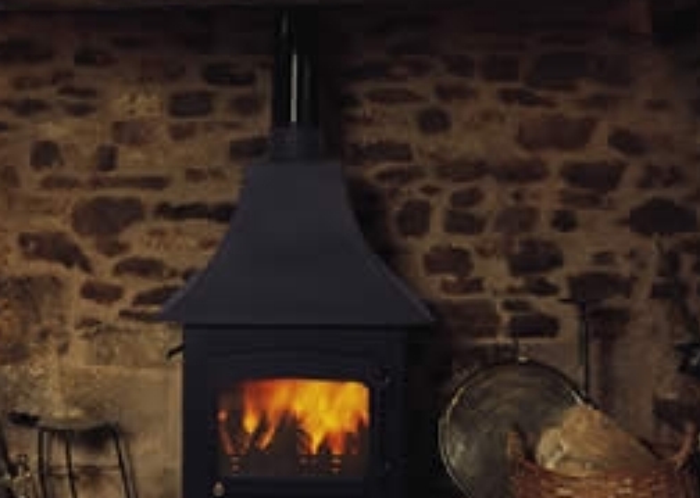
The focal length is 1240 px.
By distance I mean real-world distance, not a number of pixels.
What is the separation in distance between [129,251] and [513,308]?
4.55 feet

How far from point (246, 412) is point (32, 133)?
1.40 metres

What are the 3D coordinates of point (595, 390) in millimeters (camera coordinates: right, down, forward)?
(866, 501, 4471)

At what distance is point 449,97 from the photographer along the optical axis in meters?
4.47

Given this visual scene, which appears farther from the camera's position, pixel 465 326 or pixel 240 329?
pixel 465 326

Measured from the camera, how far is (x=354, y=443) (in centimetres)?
376

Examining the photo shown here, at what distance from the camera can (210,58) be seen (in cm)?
445

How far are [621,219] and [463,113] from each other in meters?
0.68

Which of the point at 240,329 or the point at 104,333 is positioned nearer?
the point at 240,329

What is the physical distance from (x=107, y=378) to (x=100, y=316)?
0.73ft

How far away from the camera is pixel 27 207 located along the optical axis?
14.5 feet

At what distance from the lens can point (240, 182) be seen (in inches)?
175

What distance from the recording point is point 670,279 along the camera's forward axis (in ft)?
14.6

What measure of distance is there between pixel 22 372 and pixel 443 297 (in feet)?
5.06

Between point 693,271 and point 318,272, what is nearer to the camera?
point 318,272

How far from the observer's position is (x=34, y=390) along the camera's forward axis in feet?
14.6

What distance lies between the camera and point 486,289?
4482 mm

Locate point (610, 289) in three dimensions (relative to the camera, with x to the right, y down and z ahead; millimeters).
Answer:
(922, 142, 4477)

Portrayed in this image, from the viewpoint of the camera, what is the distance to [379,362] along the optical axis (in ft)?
12.2

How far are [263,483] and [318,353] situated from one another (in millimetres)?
428

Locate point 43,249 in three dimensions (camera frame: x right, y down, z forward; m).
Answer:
(-1.10, 0.00, 4.42)
